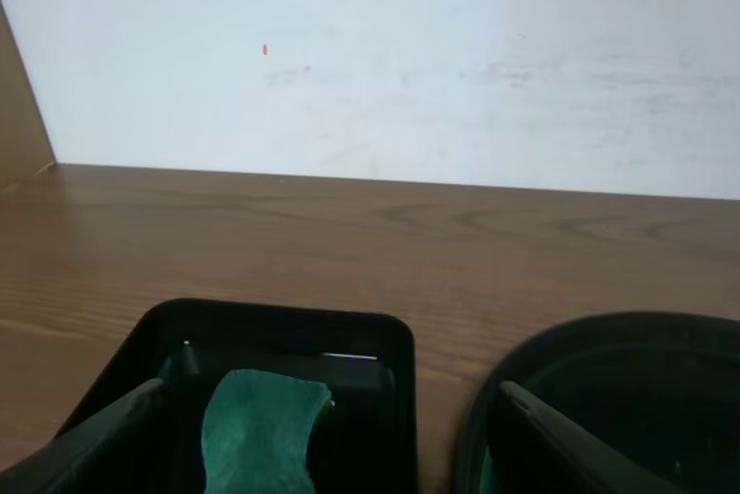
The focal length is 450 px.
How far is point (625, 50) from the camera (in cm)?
51.5
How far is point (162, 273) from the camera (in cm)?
42.8
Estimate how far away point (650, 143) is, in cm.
56.4
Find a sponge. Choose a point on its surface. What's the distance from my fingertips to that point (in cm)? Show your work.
Where the fingertips would meet: at (327, 405), depth ~ 9.5 cm
Sponge: at (262, 417), depth ~ 24.7 cm
Ahead = object depth - fingertip depth = 24.7 - 9.5 = 15.2 cm
Right of the fingertips ~ -3.8 cm
Down from the fingertips ~ 6.1 cm
Distance = sqrt(ahead**2 + right**2 + down**2) = sqrt(15.2**2 + (-3.8)**2 + 6.1**2) = 16.8 cm
